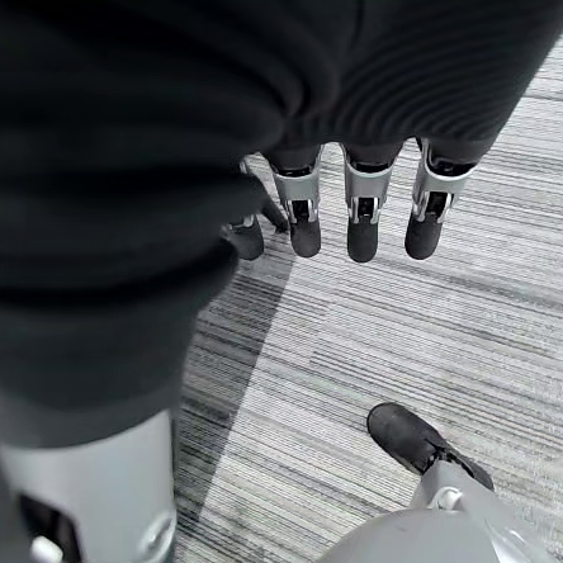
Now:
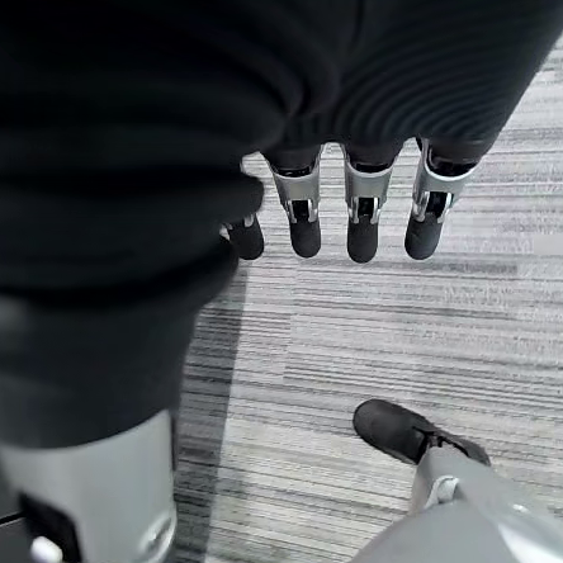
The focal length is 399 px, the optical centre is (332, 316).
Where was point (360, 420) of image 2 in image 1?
[374, 420]
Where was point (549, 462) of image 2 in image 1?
[552, 504]
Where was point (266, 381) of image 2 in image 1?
[292, 360]
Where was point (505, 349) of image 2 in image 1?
[535, 384]
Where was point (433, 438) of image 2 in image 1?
[442, 453]
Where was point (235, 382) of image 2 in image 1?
[262, 354]
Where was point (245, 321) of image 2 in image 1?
[284, 299]
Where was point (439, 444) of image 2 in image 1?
[448, 460]
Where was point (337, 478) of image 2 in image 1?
[340, 469]
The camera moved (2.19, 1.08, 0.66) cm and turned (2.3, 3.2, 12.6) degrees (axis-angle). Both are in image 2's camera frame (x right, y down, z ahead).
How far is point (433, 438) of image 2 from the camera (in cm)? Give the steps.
Match in image 1: (442, 453)
Lens distortion: small
With the camera's turn undone = (442, 453) rotated by (-2.3, -3.2, -12.6) degrees = (449, 444)
Shift in x = 449 − 433 = 16 px
Pixels from centre = 449 − 332 = 117 px
Depth = (focal length × move right − pixels from centre × move ahead) ÷ shift = (399 × 2.19 − 117 × 0.66) ÷ 16 = (873.81 − 77.22) ÷ 16 = 796.59 ÷ 16 = 49.8 cm
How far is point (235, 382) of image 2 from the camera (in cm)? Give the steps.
Match in image 1: (262, 354)
Lens distortion: small
With the camera's turn undone = (262, 354) rotated by (-2.3, -3.2, -12.6) degrees = (250, 388)
Shift in x = 250 − 235 = 15 px
Pixels from centre = 250 − 332 = -82 px
Depth = (focal length × move right − pixels from centre × move ahead) ÷ shift = (399 × 2.19 − (-82) × 0.66) ÷ 15 = (873.81 − (-54.12)) ÷ 15 = 927.93 ÷ 15 = 61.9 cm
